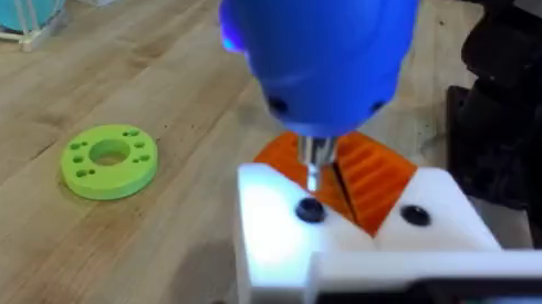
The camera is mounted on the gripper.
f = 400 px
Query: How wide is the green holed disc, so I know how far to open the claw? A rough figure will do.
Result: Roughly 0.09 m
